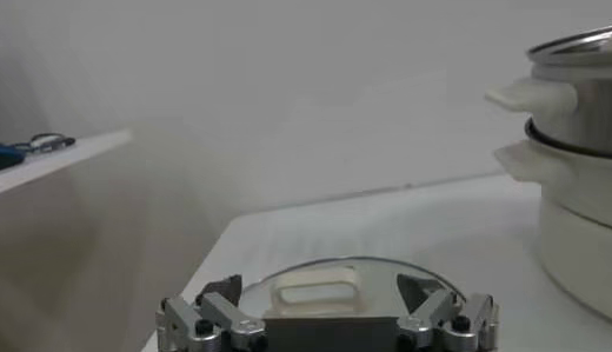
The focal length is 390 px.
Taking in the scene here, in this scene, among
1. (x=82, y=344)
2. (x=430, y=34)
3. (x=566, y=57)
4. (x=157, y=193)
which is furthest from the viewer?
(x=82, y=344)

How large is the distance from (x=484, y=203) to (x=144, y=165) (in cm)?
61.6

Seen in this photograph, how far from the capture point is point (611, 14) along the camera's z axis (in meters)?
0.595

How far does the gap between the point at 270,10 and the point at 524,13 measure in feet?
1.312

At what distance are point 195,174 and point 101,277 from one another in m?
0.352

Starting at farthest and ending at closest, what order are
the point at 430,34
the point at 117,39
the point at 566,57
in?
the point at 117,39 → the point at 430,34 → the point at 566,57

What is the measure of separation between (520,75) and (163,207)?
0.694 metres

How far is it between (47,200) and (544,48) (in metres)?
0.914

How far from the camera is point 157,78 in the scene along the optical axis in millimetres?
705

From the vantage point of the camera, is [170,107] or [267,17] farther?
[170,107]

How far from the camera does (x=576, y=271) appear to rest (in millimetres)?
324

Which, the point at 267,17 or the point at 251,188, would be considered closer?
the point at 267,17

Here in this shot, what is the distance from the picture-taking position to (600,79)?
26.3 cm

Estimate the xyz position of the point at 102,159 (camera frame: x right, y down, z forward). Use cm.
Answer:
(-40.6, -3.2, 76.4)

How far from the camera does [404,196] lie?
672mm

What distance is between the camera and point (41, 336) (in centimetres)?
92.8

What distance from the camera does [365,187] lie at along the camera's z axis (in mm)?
715

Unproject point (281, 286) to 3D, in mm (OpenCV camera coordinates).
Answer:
(-22, 100, 346)

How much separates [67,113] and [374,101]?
1.926 ft

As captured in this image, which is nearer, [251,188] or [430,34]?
[430,34]

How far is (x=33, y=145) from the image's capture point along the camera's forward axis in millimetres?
559

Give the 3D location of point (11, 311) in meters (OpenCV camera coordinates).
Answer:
(-0.724, 0.331, 0.915)

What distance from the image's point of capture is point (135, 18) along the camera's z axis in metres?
0.679
